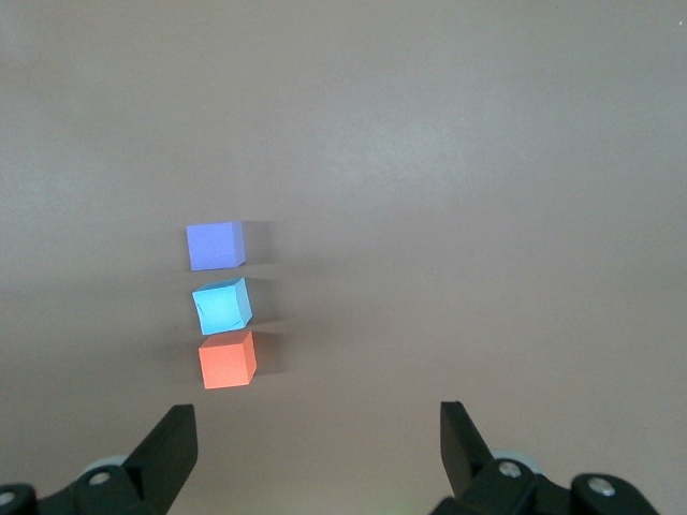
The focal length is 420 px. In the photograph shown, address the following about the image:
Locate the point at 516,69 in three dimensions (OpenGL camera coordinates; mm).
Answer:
(239, 266, -577)

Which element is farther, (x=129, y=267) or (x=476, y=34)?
(x=129, y=267)

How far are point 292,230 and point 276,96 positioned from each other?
188 millimetres

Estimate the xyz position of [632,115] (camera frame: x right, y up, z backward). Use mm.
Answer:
(410, 206, -588)

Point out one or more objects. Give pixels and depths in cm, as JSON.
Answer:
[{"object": "blue block", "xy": [221, 307], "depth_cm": 55.9}, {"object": "orange block", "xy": [225, 361], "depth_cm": 57.0}, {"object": "purple block", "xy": [215, 246], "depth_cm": 54.9}]

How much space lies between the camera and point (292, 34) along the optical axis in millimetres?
566

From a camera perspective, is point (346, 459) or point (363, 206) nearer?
point (363, 206)

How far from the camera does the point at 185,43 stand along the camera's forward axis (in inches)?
22.24

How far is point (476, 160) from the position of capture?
0.595 metres

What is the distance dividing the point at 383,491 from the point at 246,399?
270mm

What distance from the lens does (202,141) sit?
58.5cm

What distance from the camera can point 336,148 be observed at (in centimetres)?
58.9

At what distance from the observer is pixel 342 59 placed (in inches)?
22.49

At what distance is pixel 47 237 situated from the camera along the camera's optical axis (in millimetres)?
601

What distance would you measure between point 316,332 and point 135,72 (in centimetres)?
44.7

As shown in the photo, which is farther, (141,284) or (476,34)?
(141,284)

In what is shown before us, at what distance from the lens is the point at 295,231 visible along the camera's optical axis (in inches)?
23.85

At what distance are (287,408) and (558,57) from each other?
64.9 centimetres
